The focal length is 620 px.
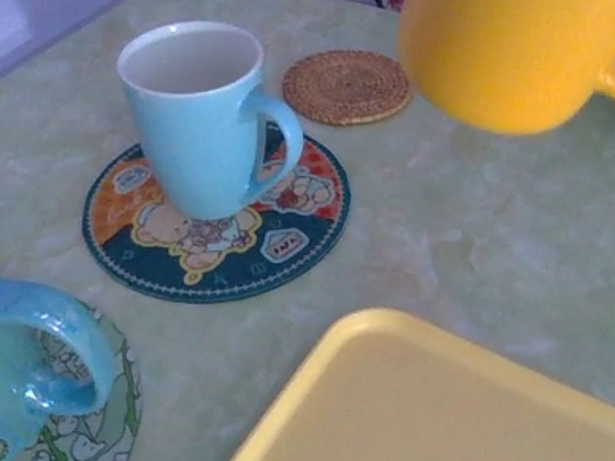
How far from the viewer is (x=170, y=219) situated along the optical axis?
1.370ft

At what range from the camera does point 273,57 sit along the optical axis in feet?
1.853

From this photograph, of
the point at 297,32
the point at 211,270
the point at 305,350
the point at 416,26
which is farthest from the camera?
the point at 297,32

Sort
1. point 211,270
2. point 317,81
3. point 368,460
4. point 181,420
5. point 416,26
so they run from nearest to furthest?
point 416,26
point 368,460
point 181,420
point 211,270
point 317,81

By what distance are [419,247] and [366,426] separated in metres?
0.133

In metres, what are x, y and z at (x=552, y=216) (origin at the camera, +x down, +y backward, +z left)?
(-0.009, -0.414, -0.163)

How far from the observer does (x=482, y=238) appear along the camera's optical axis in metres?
0.401

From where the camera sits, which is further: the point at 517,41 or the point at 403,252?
the point at 403,252

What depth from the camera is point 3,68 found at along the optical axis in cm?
58.9

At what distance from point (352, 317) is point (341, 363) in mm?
26

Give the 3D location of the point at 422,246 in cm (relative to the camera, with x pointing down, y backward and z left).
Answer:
(1.0, -39.8, -7.3)

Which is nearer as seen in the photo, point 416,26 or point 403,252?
point 416,26

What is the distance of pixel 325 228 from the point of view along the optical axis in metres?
0.407

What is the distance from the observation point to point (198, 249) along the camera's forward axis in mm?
397

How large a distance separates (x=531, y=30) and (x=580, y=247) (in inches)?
9.22

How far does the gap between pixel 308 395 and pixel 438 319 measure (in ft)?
0.298

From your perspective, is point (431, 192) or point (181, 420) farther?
point (431, 192)

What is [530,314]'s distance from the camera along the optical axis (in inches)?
14.09

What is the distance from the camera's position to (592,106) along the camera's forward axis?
0.503 m

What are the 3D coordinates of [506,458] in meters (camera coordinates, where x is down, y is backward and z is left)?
(0.109, -0.292, -0.095)

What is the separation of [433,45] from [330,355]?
6.93 inches

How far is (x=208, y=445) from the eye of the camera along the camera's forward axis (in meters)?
0.305

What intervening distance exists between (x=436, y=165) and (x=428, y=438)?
8.52 inches
